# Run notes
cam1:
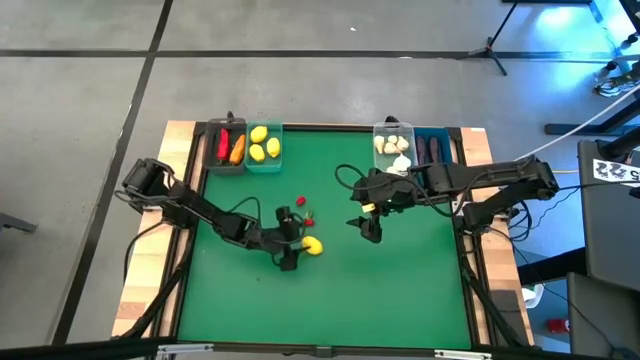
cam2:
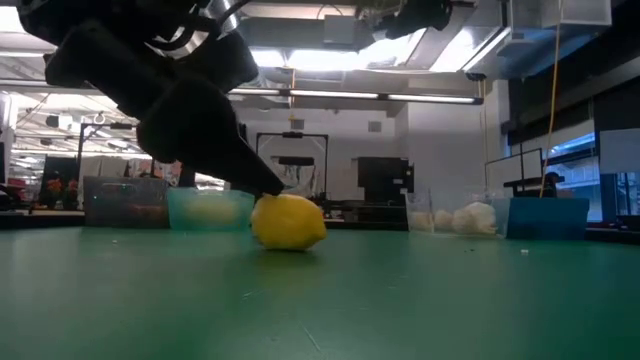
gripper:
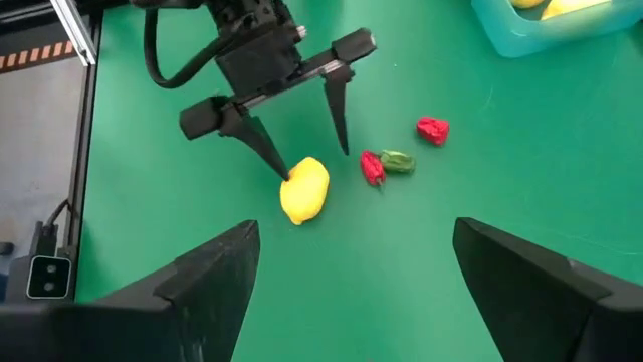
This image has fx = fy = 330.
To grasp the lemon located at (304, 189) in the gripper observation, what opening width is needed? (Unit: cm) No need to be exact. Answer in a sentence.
The lemon located at (304, 189) in the gripper observation measures 5 cm across.
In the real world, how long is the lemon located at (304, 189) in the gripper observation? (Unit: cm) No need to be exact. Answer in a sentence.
The actual length of the lemon located at (304, 189) in the gripper observation is close to 7 cm.
